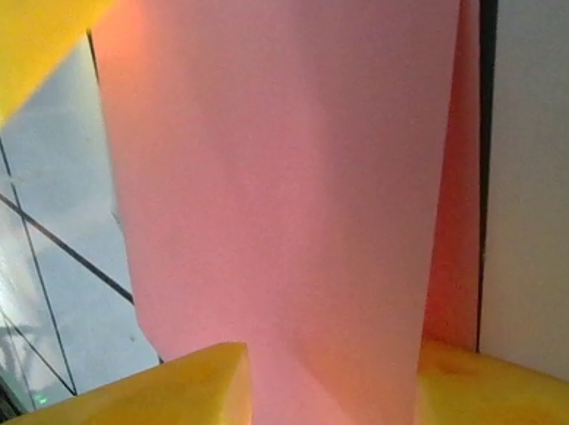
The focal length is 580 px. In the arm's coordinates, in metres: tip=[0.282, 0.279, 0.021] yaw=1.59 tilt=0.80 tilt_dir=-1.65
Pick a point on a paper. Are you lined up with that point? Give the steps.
Paper: at (278, 92)
Spot straight below the gripper: (350, 347)
Gap right in the image ~ -0.016 m
Gap up in the image ~ 0.041 m
Image right, in the arm's axes = (cos(yaw), sin(yaw)) = (cos(1.59), sin(1.59)) = (-0.019, 1.000)
Image up, in the arm's axes = (-sin(yaw), cos(yaw)) = (-1.000, -0.019)
Move = gap right * image right + gap up * image up = -0.016 * (-0.019, 1.000) + 0.041 * (-1.000, -0.019) = (-0.041, -0.017) m
Goal = tip + move = (0.282, 0.279) + (-0.041, -0.017) = (0.241, 0.262) m
Distance to move = sqrt((-0.041)**2 + (-0.017)**2) = 0.044 m
Lined up (within 0.02 m)? 0.044 >= 0.02, so no
